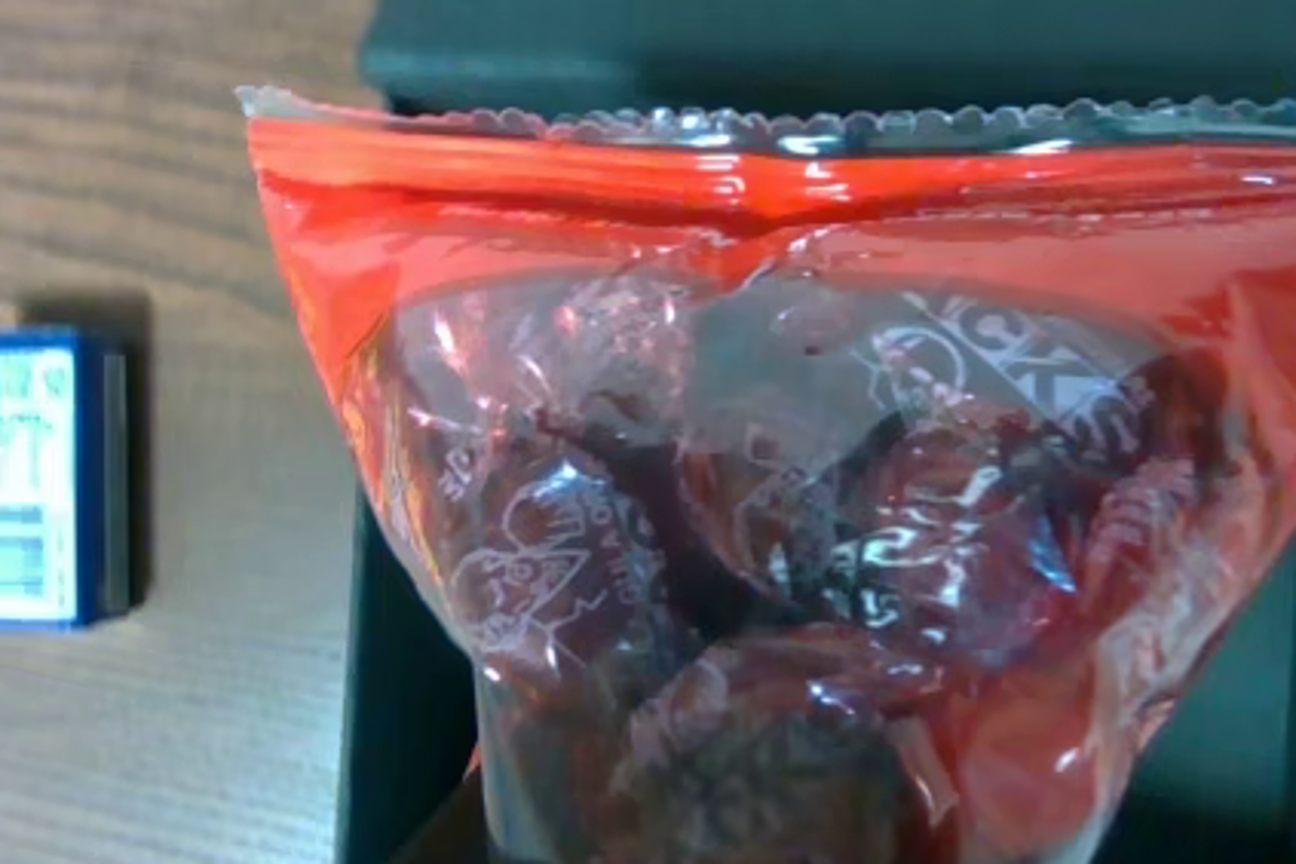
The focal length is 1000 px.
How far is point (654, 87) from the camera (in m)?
0.174
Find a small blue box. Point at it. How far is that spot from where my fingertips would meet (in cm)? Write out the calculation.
Where the fingertips would meet: at (681, 770), depth ≈ 9.5 cm
Small blue box: at (32, 375), depth ≈ 24.9 cm
Forward = object depth − fingertip depth = 24.9 − 9.5 = 15.4 cm
Right of the fingertips ≈ -16.6 cm
Down from the fingertips ≈ -4.5 cm
Total distance = √(forward² + right² + down²) = √(15.4² + (-16.6)² + (-4.5)²) = 23.1 cm
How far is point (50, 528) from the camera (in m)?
0.249
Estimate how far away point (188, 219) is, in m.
0.268
